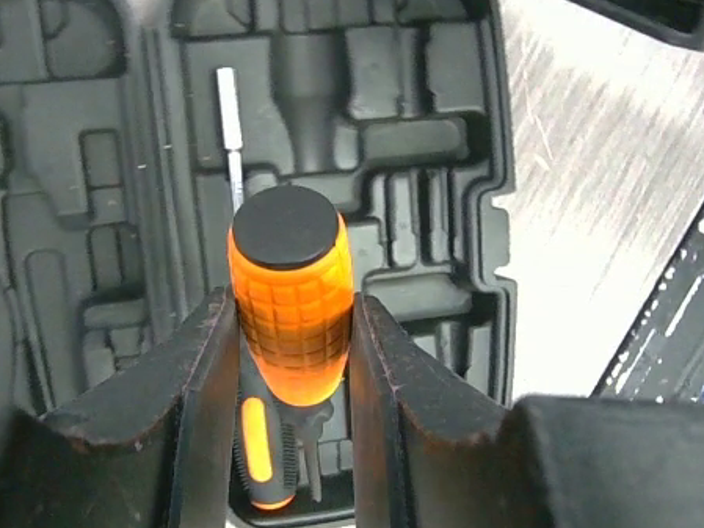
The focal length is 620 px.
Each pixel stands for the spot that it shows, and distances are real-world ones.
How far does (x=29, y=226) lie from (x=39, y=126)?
4.7 centimetres

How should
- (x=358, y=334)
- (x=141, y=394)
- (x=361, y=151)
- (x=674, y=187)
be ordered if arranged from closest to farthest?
(x=141, y=394) < (x=358, y=334) < (x=361, y=151) < (x=674, y=187)

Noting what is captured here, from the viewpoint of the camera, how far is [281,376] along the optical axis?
5.86 inches

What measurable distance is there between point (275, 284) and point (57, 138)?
16.0 centimetres

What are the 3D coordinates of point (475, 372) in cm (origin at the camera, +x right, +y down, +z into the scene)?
(5.9, 5.2, 30.3)

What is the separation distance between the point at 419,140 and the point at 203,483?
0.751ft

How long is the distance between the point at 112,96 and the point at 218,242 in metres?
0.073

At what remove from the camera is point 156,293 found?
24.7 centimetres

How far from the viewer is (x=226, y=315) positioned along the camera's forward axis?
0.398ft

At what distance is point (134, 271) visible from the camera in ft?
0.874

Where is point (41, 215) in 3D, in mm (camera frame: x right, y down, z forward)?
(-132, -20, 250)

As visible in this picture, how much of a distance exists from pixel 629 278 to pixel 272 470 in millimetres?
215

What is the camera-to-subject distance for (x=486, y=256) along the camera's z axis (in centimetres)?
28.1

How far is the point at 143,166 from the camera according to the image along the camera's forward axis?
0.771 ft

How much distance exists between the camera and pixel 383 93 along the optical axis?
0.856 ft

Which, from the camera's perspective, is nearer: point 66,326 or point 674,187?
point 66,326

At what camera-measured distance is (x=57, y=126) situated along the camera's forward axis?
0.229 m

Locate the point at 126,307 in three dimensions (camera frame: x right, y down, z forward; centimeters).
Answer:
(-9.6, 1.9, 25.6)

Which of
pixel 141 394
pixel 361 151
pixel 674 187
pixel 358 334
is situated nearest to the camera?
pixel 141 394

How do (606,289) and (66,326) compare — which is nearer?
(66,326)

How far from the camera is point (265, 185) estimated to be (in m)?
0.256

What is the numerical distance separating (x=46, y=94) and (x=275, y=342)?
0.524ft

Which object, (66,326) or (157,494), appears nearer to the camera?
(157,494)
